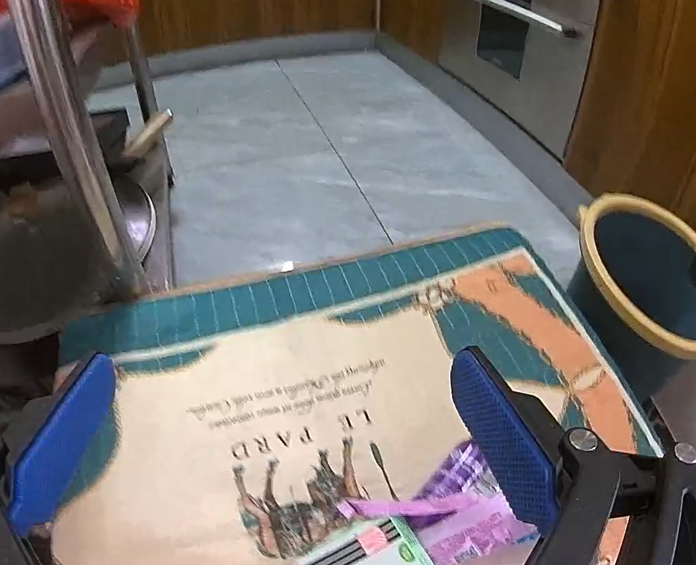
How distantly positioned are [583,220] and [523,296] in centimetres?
14.9

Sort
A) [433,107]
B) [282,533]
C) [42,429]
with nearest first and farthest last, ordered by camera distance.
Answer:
[42,429]
[282,533]
[433,107]

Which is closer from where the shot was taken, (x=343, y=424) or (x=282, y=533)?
(x=282, y=533)

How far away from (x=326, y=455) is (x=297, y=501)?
0.043 m

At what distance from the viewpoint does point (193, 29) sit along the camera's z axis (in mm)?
1264

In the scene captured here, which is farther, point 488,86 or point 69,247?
point 488,86

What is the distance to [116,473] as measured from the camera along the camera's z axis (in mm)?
266

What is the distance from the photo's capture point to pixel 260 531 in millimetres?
255

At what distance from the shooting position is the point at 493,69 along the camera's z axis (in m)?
0.959

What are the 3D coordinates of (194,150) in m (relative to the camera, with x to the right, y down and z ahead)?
(-0.394, -0.341, 1.001)

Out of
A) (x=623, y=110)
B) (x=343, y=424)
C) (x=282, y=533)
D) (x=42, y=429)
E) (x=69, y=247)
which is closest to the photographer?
(x=42, y=429)

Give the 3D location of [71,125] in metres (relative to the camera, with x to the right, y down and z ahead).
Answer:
(-0.199, -0.113, 0.241)

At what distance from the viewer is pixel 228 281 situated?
1.326 feet

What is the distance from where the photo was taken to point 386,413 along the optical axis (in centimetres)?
32.9

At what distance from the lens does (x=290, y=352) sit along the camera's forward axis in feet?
1.181

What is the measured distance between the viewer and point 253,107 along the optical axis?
117.5 cm

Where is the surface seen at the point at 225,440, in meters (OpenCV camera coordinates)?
(-0.090, 0.125, 0.301)

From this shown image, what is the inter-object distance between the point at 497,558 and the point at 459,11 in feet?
4.035

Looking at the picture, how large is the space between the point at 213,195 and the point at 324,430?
696mm

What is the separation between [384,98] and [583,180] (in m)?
0.714

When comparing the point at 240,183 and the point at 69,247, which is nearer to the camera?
the point at 69,247

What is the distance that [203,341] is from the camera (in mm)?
357

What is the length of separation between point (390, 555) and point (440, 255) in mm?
304
